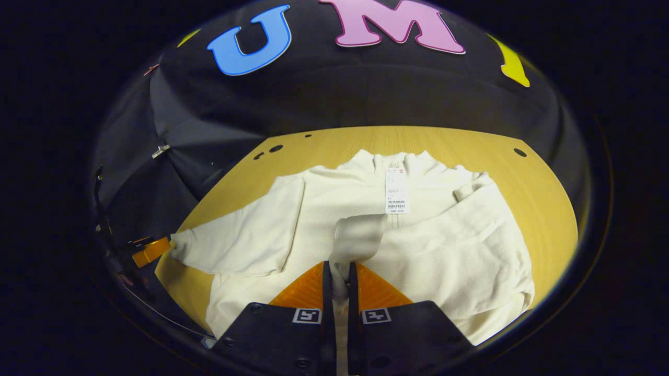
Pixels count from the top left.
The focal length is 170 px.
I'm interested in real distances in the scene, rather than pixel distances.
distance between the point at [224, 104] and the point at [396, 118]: 68.2 centimetres.
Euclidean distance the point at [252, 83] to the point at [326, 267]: 64.9 centimetres.
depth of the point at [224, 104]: 49.1 centimetres.
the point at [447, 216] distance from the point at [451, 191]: 7.0 centimetres.
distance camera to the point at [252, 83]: 41.6 centimetres.
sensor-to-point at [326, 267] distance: 12.5 centimetres.
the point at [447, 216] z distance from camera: 20.3 centimetres.
